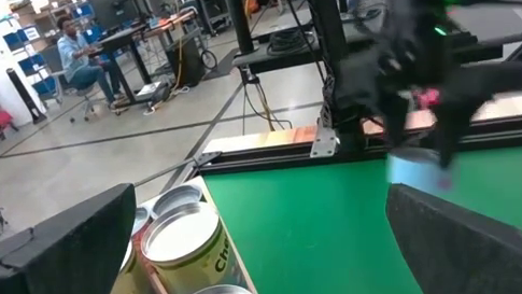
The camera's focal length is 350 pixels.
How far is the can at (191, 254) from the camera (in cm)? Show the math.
True size ≈ 5.9 cm
Opposite edges: (156, 269), (228, 240)
Apparent size = √((228 - 156)² + (269 - 240)²) = 78 px
Distance from the camera = focal length × true size / apparent size = 350 × 5.9 / 78 = 26.5 cm
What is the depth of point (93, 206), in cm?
8.7
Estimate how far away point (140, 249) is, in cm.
28.5
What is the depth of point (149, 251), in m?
0.274
